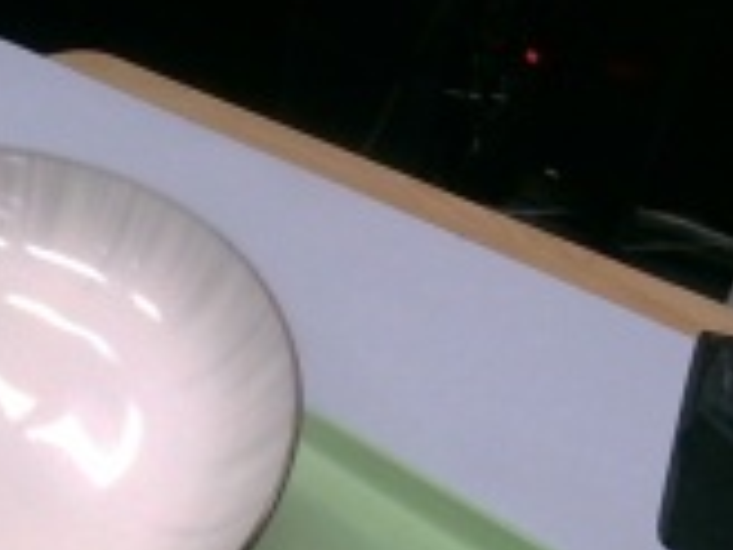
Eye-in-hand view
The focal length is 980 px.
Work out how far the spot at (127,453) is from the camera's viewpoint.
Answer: 23.0 centimetres.
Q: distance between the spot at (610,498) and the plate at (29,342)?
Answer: 21.8 centimetres.
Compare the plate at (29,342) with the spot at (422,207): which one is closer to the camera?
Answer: The plate at (29,342).
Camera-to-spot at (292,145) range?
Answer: 64.8 centimetres.
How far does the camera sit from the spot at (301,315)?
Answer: 43.3 centimetres.
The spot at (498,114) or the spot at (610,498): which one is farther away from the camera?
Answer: The spot at (498,114).
